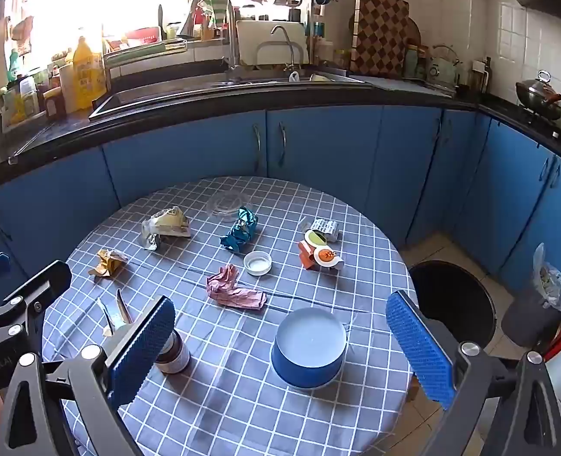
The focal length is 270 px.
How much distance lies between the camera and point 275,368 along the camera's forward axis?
0.865 feet

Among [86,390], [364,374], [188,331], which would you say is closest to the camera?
[86,390]

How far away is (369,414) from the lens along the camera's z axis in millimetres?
219

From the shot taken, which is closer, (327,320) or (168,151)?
(327,320)

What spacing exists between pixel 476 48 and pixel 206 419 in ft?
6.485

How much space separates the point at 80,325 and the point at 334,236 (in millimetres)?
418

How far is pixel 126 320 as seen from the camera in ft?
0.936

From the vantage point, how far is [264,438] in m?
0.202

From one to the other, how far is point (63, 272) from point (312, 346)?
0.220m

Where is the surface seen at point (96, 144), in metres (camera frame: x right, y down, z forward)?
(-0.379, -0.169, 0.433)

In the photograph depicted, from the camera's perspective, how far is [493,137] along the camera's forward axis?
2.963ft

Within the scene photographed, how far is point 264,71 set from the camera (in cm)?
91.6

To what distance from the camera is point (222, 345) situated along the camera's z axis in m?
0.289

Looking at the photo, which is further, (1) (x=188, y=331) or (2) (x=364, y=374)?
(1) (x=188, y=331)

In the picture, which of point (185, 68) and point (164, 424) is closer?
point (164, 424)

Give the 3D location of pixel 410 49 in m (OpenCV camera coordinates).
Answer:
(0.748, -1.015, 1.131)

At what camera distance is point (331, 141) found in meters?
0.696

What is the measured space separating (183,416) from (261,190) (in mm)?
442

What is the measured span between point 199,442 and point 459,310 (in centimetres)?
56.8

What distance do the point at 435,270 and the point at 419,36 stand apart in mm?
1502

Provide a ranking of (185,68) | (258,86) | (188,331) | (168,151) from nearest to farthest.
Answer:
(188,331) → (168,151) → (258,86) → (185,68)

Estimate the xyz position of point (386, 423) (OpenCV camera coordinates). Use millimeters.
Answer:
(111, 208, 208)

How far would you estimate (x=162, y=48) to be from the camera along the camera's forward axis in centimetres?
65.4
